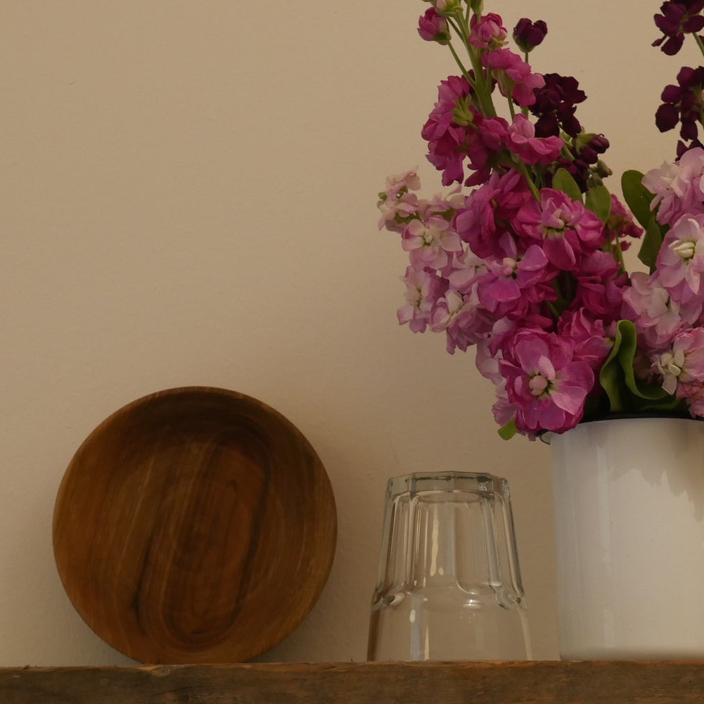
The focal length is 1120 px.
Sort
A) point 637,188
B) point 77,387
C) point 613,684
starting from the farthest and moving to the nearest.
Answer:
point 77,387 > point 637,188 > point 613,684

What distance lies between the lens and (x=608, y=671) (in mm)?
626

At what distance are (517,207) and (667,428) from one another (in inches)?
6.8

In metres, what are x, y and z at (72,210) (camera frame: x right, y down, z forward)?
(-0.24, -0.12, 0.97)

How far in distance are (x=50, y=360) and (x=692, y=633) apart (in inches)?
21.7

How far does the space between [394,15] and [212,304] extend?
0.30 metres

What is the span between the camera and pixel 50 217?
0.97m

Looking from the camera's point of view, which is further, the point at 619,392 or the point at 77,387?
the point at 77,387

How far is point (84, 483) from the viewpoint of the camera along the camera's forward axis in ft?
2.81

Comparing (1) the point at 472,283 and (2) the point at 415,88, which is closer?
(1) the point at 472,283

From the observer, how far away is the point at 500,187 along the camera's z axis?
71 centimetres

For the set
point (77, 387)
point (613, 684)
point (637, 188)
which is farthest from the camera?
point (77, 387)

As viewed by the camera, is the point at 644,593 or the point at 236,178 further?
the point at 236,178

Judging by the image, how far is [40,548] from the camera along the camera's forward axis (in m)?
0.90

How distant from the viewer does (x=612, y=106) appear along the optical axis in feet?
3.19

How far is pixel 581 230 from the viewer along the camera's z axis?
698 mm

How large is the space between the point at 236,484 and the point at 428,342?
203 mm

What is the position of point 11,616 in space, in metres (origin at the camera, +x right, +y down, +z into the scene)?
(-0.27, 0.21, 0.89)

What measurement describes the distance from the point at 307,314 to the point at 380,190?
4.9 inches

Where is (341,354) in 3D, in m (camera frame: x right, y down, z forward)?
(-0.01, 0.00, 0.94)

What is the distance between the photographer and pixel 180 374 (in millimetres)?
937

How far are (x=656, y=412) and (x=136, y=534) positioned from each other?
15.8 inches

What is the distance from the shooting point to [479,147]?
0.72 metres
